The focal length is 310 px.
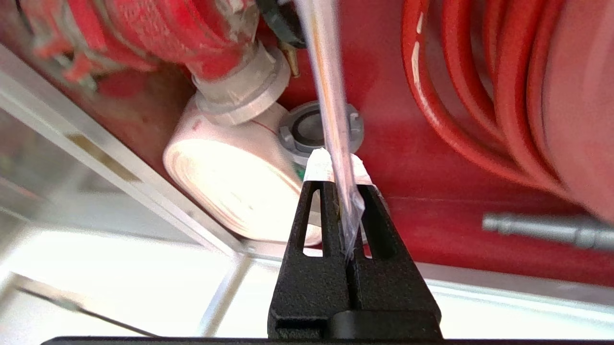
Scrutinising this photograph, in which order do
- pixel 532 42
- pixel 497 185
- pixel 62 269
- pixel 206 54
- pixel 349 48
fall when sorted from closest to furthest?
1. pixel 532 42
2. pixel 206 54
3. pixel 349 48
4. pixel 497 185
5. pixel 62 269

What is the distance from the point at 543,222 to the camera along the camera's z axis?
40.8 cm

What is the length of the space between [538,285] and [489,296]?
58mm

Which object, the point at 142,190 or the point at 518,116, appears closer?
the point at 518,116

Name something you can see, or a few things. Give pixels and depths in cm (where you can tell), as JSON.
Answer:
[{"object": "fire hydrant cabinet", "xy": [432, 143], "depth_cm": 44.5}, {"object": "inspection card", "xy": [326, 95]}]

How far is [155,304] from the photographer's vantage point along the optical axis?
688 mm

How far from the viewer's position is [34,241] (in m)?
0.995

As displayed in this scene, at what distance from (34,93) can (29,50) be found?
0.129ft

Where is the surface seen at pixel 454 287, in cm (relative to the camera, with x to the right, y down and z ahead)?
(19.8, 15.8, 43.2)

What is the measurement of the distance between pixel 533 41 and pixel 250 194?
1.159ft

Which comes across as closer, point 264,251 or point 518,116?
point 518,116

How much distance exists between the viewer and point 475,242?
1.635ft

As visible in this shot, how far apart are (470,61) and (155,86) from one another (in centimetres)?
38.0

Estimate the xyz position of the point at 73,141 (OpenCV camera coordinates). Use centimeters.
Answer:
(-25.5, -3.4, 33.4)

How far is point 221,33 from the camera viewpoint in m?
0.243

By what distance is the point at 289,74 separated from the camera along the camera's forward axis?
0.328 metres

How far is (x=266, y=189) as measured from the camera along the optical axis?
0.422 m

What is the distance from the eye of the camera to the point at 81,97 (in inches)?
13.19
